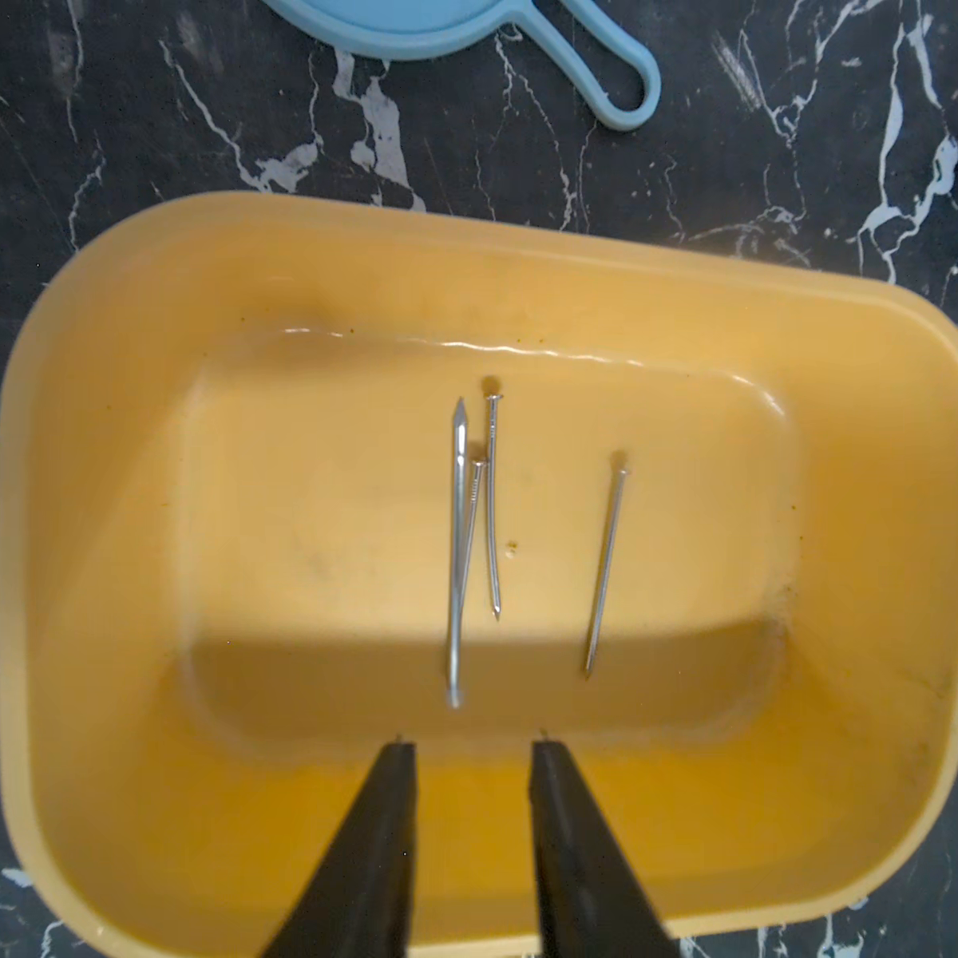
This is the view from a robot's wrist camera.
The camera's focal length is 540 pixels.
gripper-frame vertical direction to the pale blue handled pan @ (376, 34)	up
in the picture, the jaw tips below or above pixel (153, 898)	above
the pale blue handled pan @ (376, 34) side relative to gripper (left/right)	left
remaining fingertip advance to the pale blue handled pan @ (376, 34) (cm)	13.9
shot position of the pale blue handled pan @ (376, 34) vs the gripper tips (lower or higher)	higher
